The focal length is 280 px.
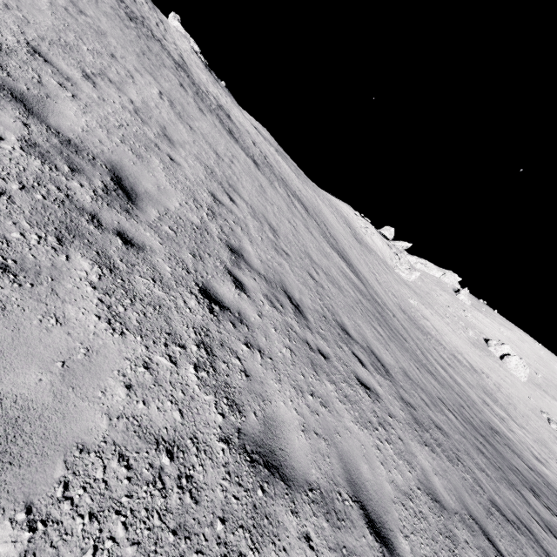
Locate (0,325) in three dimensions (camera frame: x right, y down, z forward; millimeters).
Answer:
(-1930, 323, 1933)

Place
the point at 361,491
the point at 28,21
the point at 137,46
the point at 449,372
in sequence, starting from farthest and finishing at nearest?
the point at 449,372, the point at 137,46, the point at 28,21, the point at 361,491

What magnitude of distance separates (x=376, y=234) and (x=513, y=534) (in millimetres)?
49169

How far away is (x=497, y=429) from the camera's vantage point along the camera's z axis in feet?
65.7

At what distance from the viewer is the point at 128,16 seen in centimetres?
1427

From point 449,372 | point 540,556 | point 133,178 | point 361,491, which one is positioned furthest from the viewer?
point 449,372

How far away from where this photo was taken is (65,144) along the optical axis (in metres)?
4.09

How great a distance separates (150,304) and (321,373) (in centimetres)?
328

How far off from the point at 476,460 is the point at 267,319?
9161mm

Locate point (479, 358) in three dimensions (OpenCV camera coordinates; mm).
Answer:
(29173, 11580, 40500)

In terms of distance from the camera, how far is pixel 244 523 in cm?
222

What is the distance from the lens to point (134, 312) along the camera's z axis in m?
2.87

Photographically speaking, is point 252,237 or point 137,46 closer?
point 252,237

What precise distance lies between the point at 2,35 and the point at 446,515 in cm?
1116

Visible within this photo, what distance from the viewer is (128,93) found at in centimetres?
756

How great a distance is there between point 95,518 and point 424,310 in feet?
151

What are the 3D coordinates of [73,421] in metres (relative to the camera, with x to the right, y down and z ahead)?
(-1.37, 0.96, 1.86)

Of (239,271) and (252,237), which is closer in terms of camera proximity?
(239,271)

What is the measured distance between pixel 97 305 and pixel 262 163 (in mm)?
17159

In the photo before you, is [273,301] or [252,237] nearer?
[273,301]

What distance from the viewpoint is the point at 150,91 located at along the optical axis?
9133 mm

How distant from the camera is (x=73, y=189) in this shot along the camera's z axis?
3.51 metres

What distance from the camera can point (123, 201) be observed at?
13.6 feet
